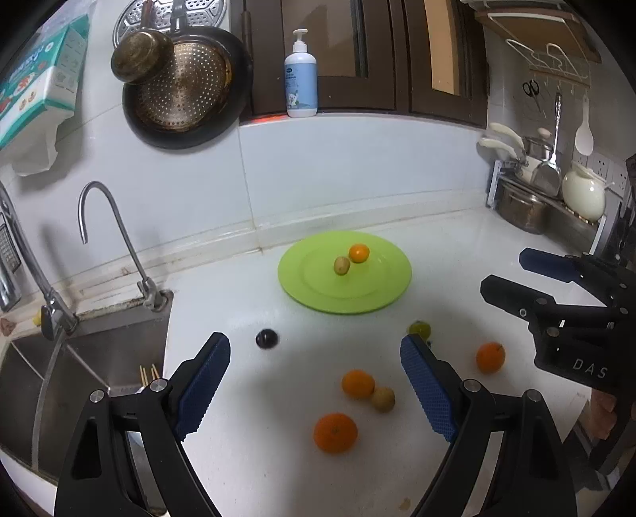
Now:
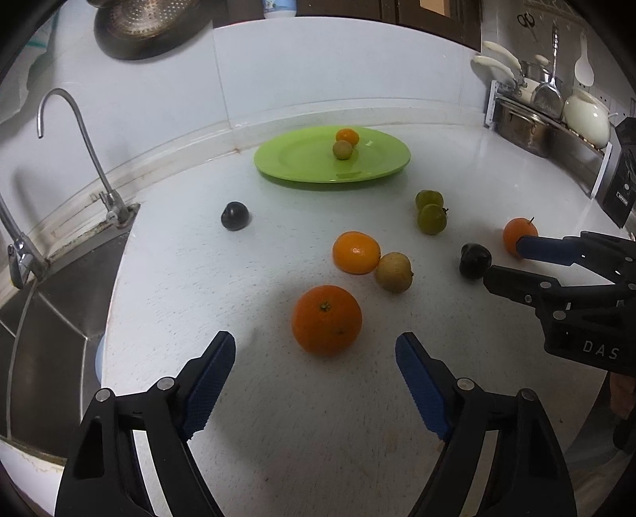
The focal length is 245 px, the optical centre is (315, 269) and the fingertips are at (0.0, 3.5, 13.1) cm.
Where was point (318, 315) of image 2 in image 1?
[330, 435]
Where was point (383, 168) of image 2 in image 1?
[387, 295]
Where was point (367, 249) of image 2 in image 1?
[365, 383]
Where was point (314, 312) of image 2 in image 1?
[328, 433]
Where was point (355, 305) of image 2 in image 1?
[354, 426]
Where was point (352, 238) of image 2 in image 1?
[355, 376]
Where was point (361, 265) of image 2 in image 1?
[360, 394]
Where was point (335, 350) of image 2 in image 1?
[339, 450]
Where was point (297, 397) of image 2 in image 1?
[314, 475]
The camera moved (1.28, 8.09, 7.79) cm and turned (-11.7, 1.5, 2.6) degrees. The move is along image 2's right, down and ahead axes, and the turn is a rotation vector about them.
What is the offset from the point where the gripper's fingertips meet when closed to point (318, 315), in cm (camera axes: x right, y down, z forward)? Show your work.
In image 1: (330, 435)
Lens distortion: too large to triangulate
Depth by eye ≈ 12.7 cm
Right of the camera = (x - centre x) · depth / focal length = (318 - 315) · 12.7 / 245 = 0.2 cm
Down from the camera = (y - centre y) · depth / focal length = (315 - 269) · 12.7 / 245 = 2.4 cm
From the fingertips = (right, down, depth) - fingertips = (0.2, 2.4, 12.7) - (0.0, 3.5, 13.1) = (0.2, -1.1, -0.4) cm
Between the fingers? maybe
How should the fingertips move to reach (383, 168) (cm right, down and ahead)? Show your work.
In image 1: (387, 295)
Lens distortion: too large to triangulate
Depth by eye ≈ 27.0 cm
Right of the camera ≈ 8.3 cm
Down from the camera ≈ -12.2 cm
From the fingertips = (right, down, depth) - fingertips = (8.3, -12.2, 27.0) - (0.0, 3.5, 13.1) = (8.3, -15.7, 13.9) cm
Between the fingers? no
